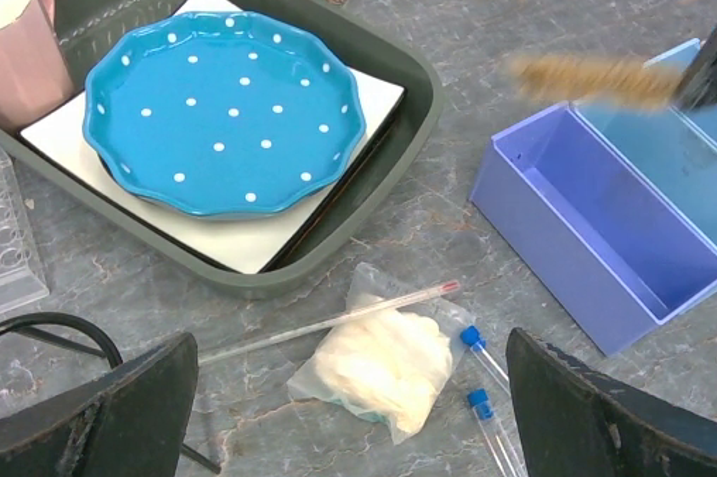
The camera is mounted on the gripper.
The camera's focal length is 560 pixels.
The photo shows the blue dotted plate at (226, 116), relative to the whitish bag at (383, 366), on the left.
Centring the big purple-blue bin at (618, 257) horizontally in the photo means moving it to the left.
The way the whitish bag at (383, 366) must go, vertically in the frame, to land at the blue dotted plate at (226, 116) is up.
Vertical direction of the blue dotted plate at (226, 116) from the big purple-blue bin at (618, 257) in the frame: up
